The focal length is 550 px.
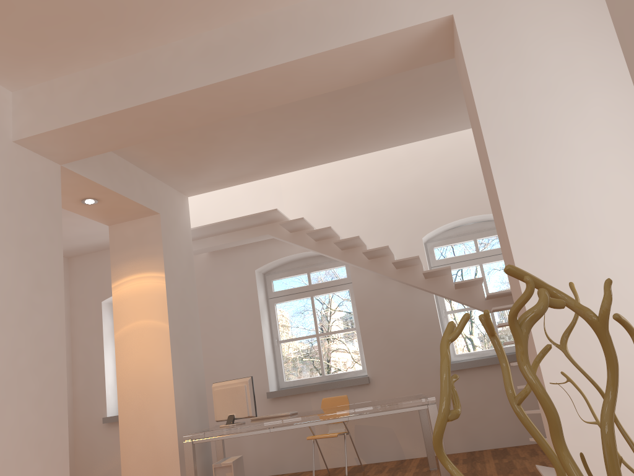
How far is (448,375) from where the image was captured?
624mm

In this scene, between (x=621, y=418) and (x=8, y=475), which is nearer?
(x=621, y=418)

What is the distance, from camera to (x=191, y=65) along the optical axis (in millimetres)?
3697

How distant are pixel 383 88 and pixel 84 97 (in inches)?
96.1

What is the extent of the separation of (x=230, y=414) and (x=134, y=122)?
2.89 m

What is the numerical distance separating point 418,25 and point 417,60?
39cm

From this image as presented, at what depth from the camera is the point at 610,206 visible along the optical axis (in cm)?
283

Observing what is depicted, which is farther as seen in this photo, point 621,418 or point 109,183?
point 109,183

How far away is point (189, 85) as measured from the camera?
366 cm

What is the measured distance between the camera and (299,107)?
4.92m

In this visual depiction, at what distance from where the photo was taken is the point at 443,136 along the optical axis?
724cm

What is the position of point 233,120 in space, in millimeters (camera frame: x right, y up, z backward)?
(-759, 1062, -4968)

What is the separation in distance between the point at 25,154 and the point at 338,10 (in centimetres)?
250

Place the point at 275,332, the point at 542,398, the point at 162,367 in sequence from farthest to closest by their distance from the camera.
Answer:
the point at 275,332
the point at 162,367
the point at 542,398

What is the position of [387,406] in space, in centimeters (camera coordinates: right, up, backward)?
(61, -146, -476)

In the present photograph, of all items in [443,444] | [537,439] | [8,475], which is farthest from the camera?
[443,444]

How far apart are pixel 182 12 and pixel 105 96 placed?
827mm

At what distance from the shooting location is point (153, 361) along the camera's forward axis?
552 centimetres

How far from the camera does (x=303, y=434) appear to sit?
6.88m

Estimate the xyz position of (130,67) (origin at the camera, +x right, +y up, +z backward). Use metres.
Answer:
(-1.30, 1.19, -3.82)

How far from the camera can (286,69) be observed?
359 cm

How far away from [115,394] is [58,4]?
19.8 ft

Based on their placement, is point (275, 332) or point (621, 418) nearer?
point (621, 418)
